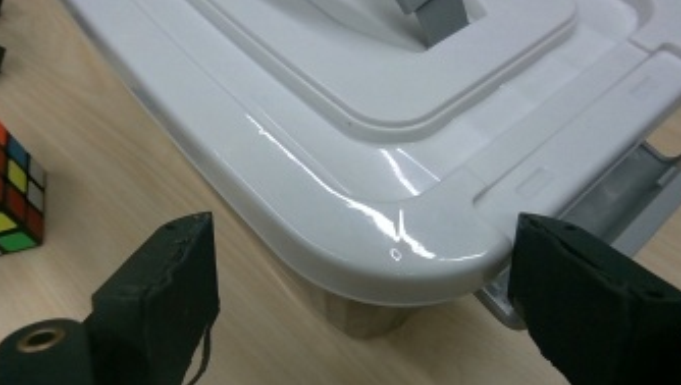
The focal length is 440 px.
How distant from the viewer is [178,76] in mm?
135

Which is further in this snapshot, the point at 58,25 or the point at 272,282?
the point at 58,25

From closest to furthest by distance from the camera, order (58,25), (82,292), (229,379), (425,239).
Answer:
(425,239)
(229,379)
(82,292)
(58,25)

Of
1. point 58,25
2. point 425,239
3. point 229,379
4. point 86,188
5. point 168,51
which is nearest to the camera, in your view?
point 425,239

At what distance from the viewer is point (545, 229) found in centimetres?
8.7

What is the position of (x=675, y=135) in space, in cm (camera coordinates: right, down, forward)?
(22.1, -3.8, 30.1)

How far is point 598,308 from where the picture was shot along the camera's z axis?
0.236 ft

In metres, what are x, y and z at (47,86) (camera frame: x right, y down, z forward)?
(-0.211, -0.076, 0.312)

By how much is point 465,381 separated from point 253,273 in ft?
0.388

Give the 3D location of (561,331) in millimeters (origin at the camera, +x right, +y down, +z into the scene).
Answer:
(40, 25, 81)

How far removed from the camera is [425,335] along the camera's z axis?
8.66 inches

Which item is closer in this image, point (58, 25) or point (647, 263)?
point (647, 263)

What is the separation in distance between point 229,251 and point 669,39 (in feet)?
0.692

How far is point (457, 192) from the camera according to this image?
0.341 feet

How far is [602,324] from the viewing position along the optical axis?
71mm

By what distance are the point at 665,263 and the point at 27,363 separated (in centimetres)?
29.1

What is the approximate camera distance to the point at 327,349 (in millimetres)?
214

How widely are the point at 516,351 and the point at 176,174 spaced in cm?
21.4

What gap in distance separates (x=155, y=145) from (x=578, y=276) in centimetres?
26.6

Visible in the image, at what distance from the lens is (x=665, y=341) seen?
6.7 centimetres

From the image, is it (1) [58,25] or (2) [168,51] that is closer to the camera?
(2) [168,51]

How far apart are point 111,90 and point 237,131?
244 mm

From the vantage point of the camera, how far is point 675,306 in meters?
0.065
